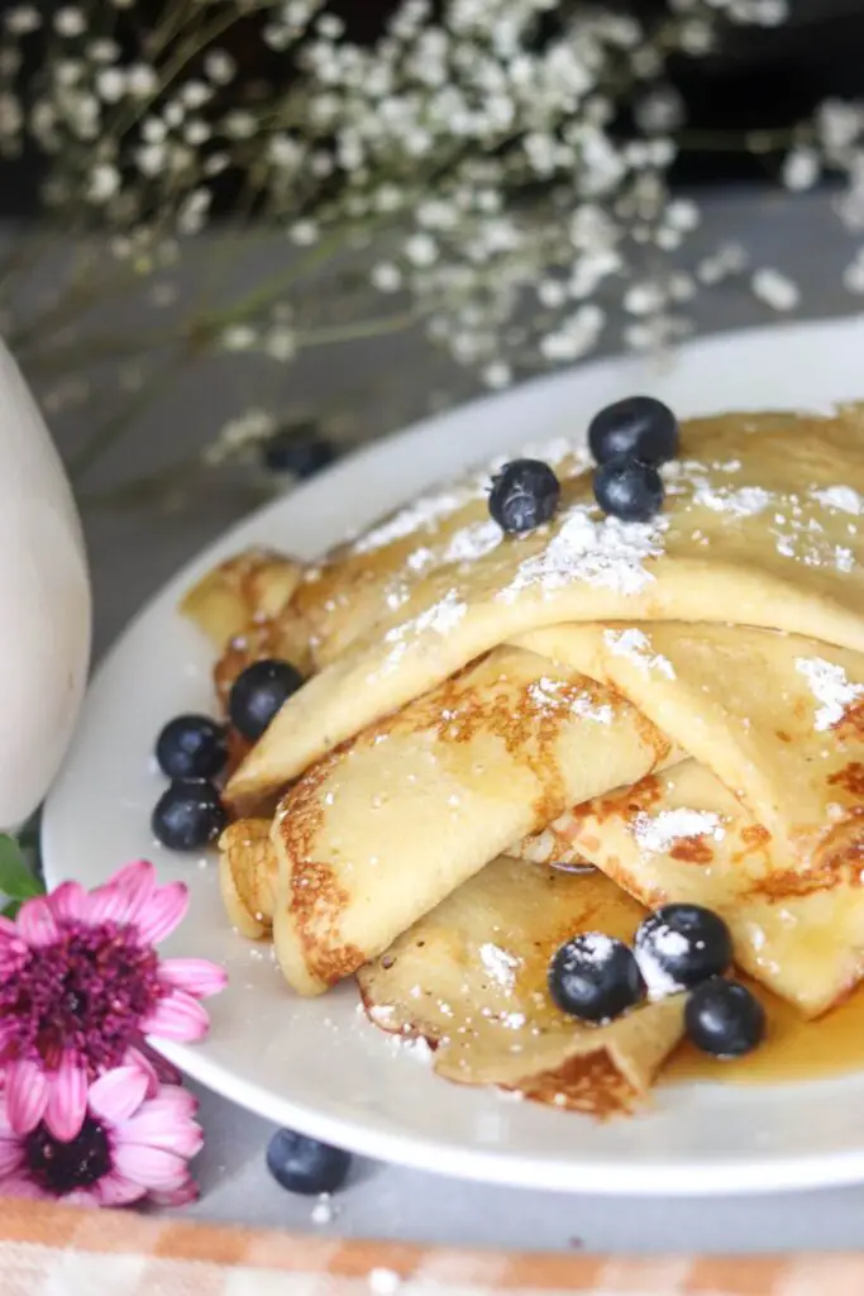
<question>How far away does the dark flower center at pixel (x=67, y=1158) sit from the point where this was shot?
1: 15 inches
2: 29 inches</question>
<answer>1</answer>
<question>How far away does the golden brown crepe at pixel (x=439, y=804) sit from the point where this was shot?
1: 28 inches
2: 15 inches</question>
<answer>2</answer>
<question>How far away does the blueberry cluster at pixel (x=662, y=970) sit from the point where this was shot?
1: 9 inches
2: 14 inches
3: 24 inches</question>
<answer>2</answer>
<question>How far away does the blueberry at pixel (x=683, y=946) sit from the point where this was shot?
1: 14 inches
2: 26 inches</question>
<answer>1</answer>
